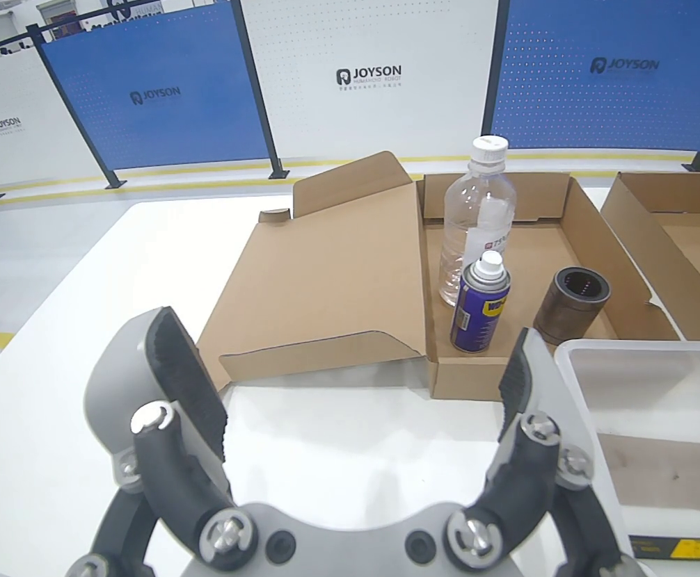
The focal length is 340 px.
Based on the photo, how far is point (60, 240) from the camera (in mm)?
2280

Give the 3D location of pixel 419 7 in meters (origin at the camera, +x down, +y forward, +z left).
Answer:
(-1.556, 1.865, -0.384)

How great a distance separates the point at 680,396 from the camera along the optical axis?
0.897 feet

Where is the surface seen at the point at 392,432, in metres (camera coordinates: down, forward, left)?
(0.134, 0.303, -0.040)

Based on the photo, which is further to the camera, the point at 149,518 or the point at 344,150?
the point at 344,150

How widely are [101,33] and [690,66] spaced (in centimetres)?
362.2

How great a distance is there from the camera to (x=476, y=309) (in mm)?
305

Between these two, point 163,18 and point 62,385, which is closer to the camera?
point 62,385

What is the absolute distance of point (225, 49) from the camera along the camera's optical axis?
2130 millimetres

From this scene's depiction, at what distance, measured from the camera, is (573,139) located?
220.7 centimetres

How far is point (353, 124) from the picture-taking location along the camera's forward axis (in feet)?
7.714

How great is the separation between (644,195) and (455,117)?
202.6cm

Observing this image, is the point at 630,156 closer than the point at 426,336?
No

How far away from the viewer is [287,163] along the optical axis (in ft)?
8.584

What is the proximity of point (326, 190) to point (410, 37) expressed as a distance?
6.489 ft

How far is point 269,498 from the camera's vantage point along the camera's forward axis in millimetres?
271

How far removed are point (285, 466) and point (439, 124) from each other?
244.2 cm

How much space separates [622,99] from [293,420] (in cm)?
272.8

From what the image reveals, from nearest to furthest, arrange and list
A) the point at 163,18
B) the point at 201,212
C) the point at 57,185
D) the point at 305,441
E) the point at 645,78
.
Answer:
the point at 305,441
the point at 201,212
the point at 645,78
the point at 163,18
the point at 57,185

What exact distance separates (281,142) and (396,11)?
1.087 m

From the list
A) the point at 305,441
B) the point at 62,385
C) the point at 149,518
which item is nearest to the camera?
the point at 149,518

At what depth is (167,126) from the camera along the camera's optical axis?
8.309 feet

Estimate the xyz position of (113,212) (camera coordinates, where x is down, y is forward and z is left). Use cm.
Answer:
(-57.7, 248.8, 177.9)
